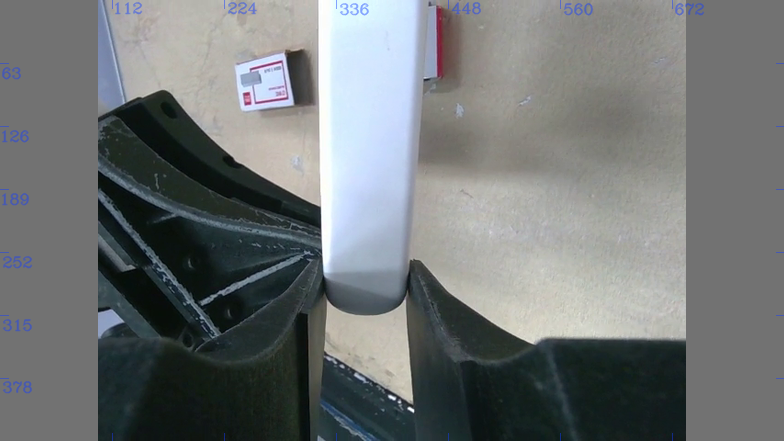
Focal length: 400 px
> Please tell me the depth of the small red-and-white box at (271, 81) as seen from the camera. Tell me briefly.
29.1 cm.
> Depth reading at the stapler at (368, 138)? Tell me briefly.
It's roughly 10.8 cm from the lens.
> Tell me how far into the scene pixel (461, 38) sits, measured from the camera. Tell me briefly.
I'd estimate 21.4 cm.
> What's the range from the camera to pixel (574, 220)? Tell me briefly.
Roughly 20.5 cm from the viewpoint.
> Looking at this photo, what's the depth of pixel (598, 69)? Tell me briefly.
Roughly 18.0 cm from the viewpoint.
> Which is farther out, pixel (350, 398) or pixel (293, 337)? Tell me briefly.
Pixel (350, 398) is the more distant one.
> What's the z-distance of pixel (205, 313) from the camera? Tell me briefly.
Pixel (205, 313) sits about 15.9 cm away.
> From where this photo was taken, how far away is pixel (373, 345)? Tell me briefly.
I'd estimate 33.1 cm.
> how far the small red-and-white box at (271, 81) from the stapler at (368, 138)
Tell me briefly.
It comes to 21.7 cm.
